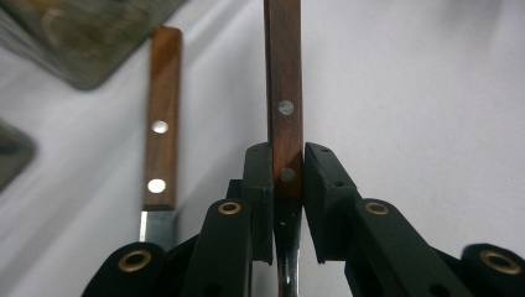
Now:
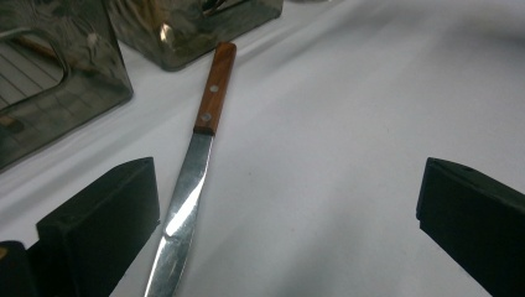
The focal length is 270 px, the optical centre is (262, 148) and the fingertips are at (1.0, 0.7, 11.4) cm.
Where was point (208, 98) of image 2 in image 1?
[154, 148]
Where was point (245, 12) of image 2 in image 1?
out of view
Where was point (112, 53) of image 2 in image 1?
out of view
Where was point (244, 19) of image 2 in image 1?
out of view
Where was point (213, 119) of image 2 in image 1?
[168, 186]
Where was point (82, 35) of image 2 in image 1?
out of view
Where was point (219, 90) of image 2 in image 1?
[169, 128]
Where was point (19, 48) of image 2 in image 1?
out of view
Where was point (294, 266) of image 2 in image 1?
out of view
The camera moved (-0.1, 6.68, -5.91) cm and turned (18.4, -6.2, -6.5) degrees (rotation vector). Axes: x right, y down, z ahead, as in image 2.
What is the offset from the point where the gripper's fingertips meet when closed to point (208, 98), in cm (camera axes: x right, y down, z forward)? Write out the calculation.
In image 1: (154, 148)
Lens distortion: small
Without the rotation = (154, 148) rotated by (-18.4, 6.2, 6.5) degrees = (178, 225)
Shift in y = 225 - 98 = 127 px
Pixels from centre = 225 - 148 = 77 px
Depth = (focal length * move down - pixels from centre * move ahead) / shift = (270 * 6.68 - 77 * (-5.91)) / 127 = (1803.6 - (-455.07)) / 127 = 2258.67 / 127 = 17.8 cm
Right of the camera = (x - centre x) * depth / focal length = (208 - 262) * 17.8 / 270 = -3.6 cm
Down from the camera = (y - centre y) * depth / focal length = (98 - 148) * 17.8 / 270 = -3.3 cm
From the fingertips = (right, down, depth) - fingertips = (-3.6, -3.3, 17.8) - (1.0, 0.7, 11.4) = (-4.6, -4.0, 6.4) cm
Is that point where the fingertips would close? no
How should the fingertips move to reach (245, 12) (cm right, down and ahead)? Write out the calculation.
In image 1: out of view, so can't triangulate
Estimated depth ~ 23.3 cm
Right of the camera = (x - centre x) * depth / focal length = (245 - 262) * 23.3 / 270 = -1.5 cm
Down from the camera = (y - centre y) * depth / focal length = (12 - 148) * 23.3 / 270 = -11.7 cm
From the fingertips = (right, down, depth) - fingertips = (-1.5, -11.7, 23.3) - (1.0, 0.7, 11.4) = (-2.5, -12.4, 11.9) cm
Is that point where the fingertips would close? no
